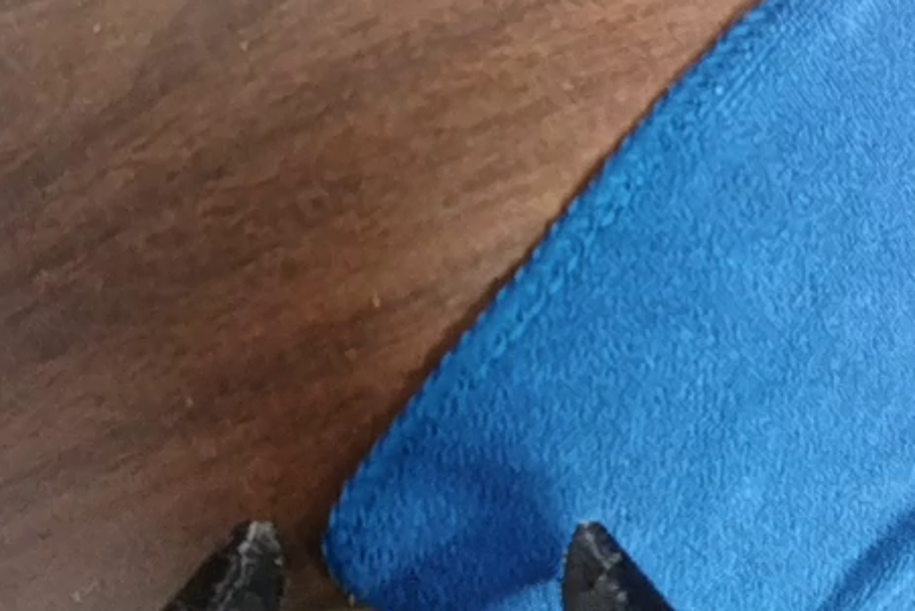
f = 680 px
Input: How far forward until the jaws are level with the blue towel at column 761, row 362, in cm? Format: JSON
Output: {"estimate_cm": 2.1}
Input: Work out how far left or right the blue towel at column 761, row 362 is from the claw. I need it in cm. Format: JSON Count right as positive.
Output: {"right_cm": 5.9}
